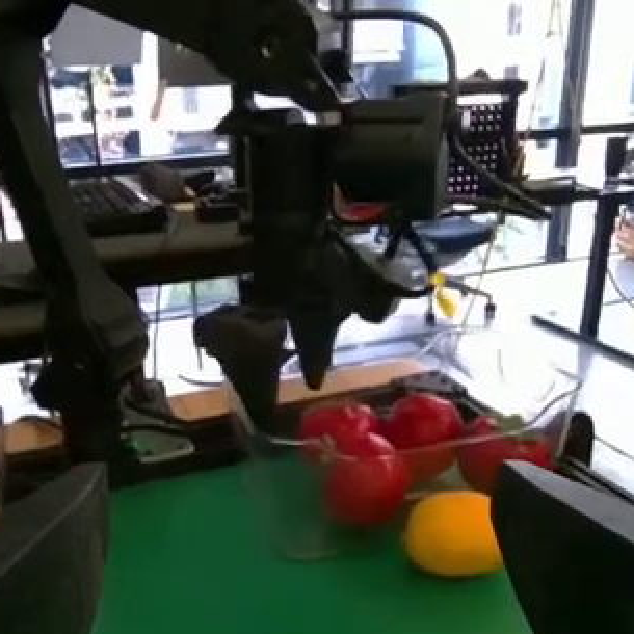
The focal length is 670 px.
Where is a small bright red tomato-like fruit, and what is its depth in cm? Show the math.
Pixel: (368, 479)
Endpoints: (353, 525), (381, 440)
Size in the image = √((381 - 353)² + (525 - 440)²) = 89 px
Actual size ≈ 6.7 cm
Distance = focal length · actual size / size in the image = 670 · 6.7 / 89 = 50.4 cm
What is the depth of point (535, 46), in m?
3.862
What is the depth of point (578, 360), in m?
3.113
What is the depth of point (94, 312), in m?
0.540
